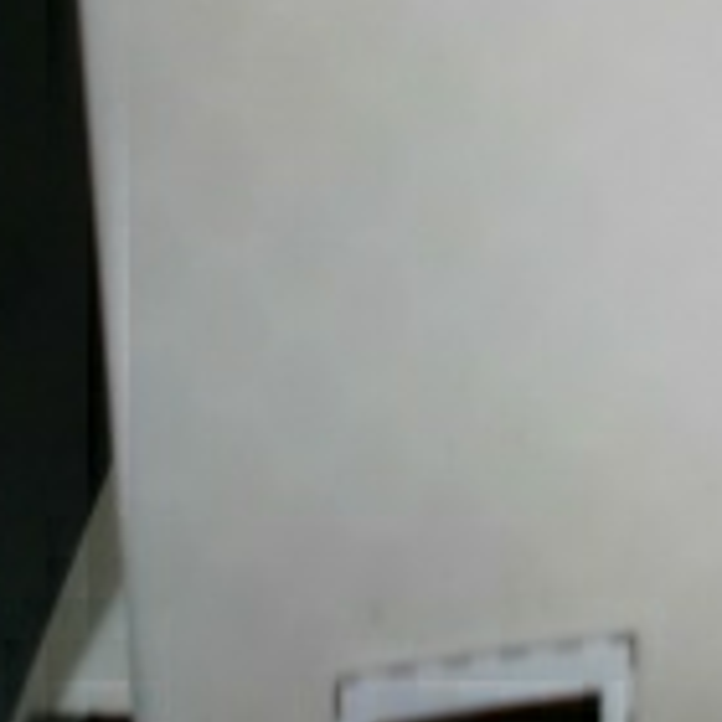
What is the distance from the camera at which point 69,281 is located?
0.228 meters

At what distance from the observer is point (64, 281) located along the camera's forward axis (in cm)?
22.8

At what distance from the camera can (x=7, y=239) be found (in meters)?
0.226

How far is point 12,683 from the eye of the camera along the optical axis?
24.5cm

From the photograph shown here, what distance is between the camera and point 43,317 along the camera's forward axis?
230 mm

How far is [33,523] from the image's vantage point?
239 mm

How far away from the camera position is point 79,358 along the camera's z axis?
23.2cm
